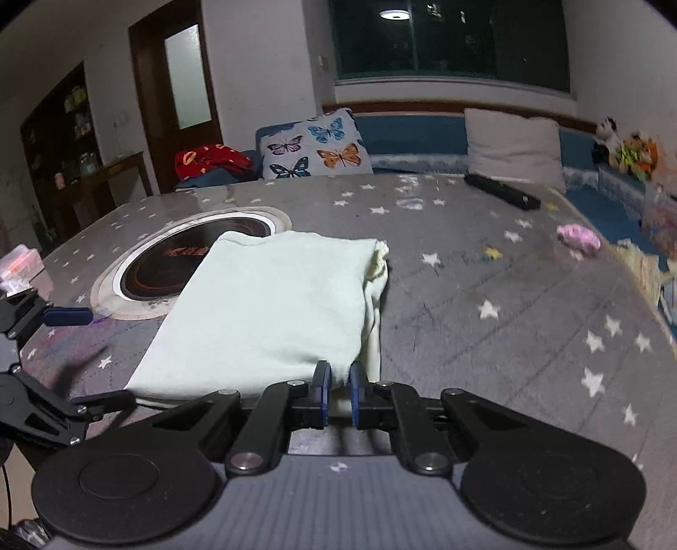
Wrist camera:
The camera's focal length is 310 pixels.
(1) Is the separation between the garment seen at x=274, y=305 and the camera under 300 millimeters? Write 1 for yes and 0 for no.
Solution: 1
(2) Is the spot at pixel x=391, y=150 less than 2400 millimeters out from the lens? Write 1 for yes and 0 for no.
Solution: 1
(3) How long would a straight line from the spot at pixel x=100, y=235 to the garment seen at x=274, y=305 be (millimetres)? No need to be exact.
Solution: 659
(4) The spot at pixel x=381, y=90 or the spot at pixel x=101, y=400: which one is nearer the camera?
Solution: spot at pixel x=101, y=400
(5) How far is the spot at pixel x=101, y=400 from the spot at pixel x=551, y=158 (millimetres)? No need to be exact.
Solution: 2003
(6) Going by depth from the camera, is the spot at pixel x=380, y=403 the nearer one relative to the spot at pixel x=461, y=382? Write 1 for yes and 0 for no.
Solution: 1
